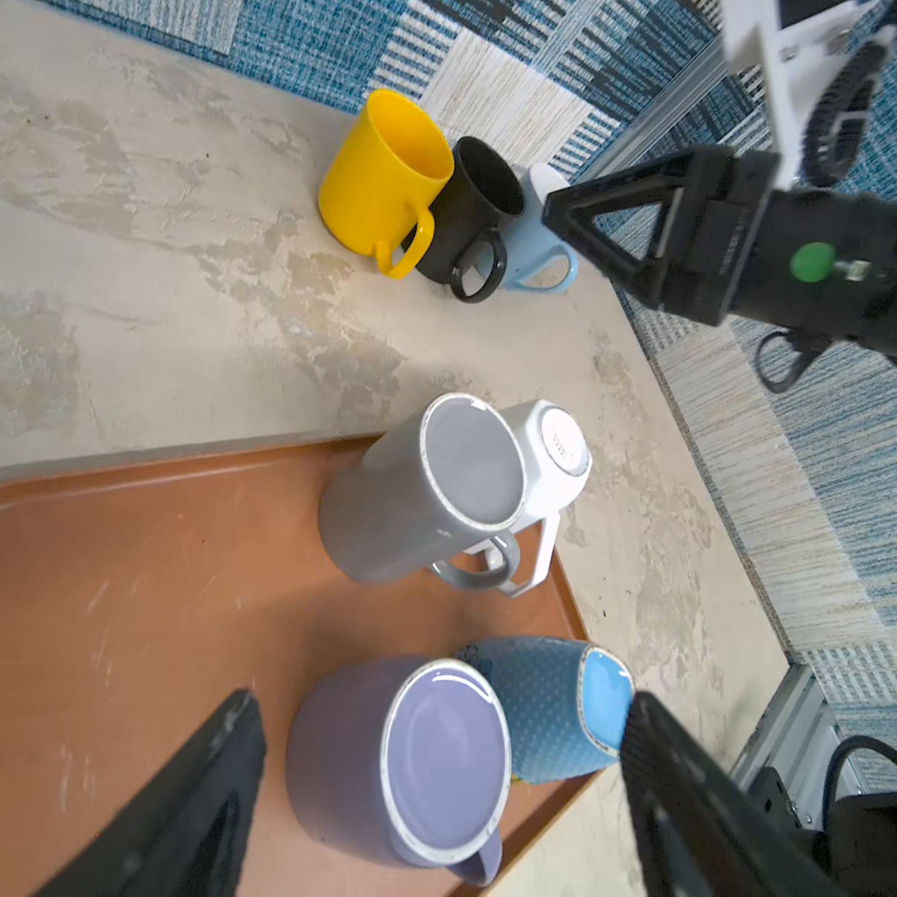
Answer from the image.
### Pushing the orange tray at x=119, y=593 from its left side in the image, would it travel toward the middle or the edge of the photo?
the middle

### Which direction, left or right in the image, do you nudge the white mug at x=553, y=446 to move it nearer the yellow mug at x=389, y=173?
left

### Would sliding the white mug at x=553, y=446 rightward in the image start closing the horizontal gap to the yellow mug at x=389, y=173?
no

### Suppose the photo fades out column by column, beginning on the right. Is the orange tray at x=119, y=593 gone before the middle of the picture?
no

### For a loop over y counting up from 0 in top-left-origin pixel coordinates, which is reached first, the purple mug at x=398, y=745 or the white mug at x=553, y=446?
the white mug

